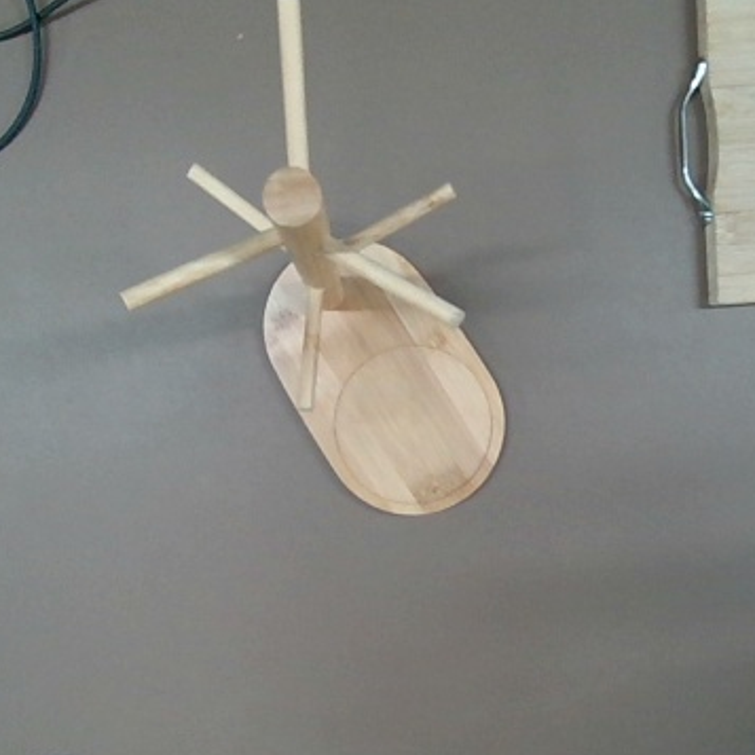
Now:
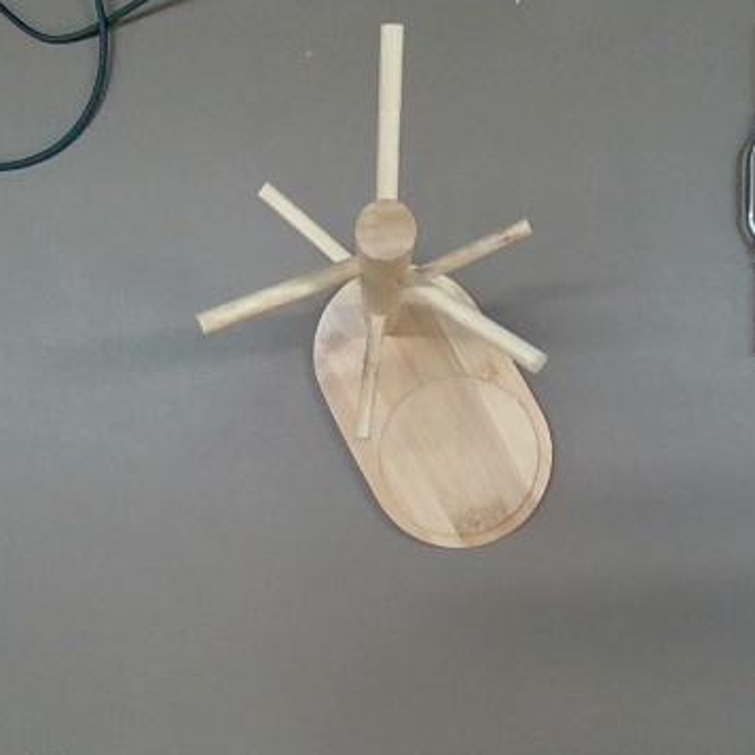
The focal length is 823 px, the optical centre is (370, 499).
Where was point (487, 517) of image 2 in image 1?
[444, 482]
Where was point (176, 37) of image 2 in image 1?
[108, 27]
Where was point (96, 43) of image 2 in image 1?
[29, 39]
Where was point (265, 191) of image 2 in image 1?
[193, 172]
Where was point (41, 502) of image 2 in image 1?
[7, 495]
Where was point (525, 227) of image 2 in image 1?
[449, 191]
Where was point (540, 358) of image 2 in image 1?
[457, 315]
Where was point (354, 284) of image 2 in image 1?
[299, 261]
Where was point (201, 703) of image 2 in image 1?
[177, 682]
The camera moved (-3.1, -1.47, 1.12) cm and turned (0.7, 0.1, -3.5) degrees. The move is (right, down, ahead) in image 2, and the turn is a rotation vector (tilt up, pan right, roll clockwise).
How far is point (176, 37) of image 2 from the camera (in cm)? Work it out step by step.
In image 1: (108, 27)
Lens distortion: small
Corrected for the turn = (108, 27) rotated by (-0.7, -0.1, 3.5) degrees = (137, 25)
Parallax in x = 137 - 176 = -39 px
Pixels from centre = 137 - 370 = -233 px
Depth = (focal length * move right - pixels from centre * move ahead) / parallax = (823 * (-3.1) - (-233) * 1.12) / (-39) = (-2551.3 - (-260.96)) / (-39) = -2290.34 / (-39) = 58.7 cm
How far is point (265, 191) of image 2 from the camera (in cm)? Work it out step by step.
In image 1: (193, 172)
Lens distortion: small
Corrected for the turn = (193, 172) rotated by (-0.7, -0.1, 3.5) degrees = (212, 173)
Parallax in x = 212 - 265 = -53 px
Pixels from centre = 212 - 370 = -158 px
Depth = (focal length * move right - pixels from centre * move ahead) / parallax = (823 * (-3.1) - (-158) * 1.12) / (-53) = (-2551.3 - (-176.96)) / (-53) = -2374.34 / (-53) = 44.8 cm
